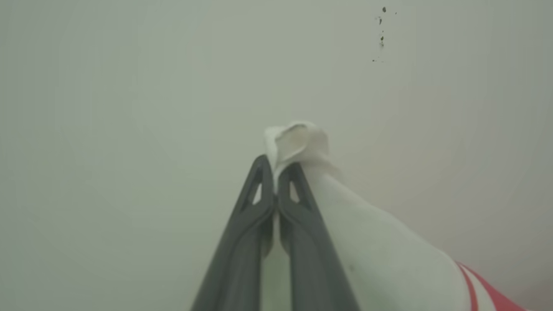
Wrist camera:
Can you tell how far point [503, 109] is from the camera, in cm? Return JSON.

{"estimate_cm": 41.9}

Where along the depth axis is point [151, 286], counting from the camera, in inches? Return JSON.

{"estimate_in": 11.0}

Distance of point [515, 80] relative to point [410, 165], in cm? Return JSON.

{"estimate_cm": 20.4}

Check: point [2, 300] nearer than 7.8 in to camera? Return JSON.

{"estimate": false}

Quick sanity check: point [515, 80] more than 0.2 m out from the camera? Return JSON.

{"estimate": true}

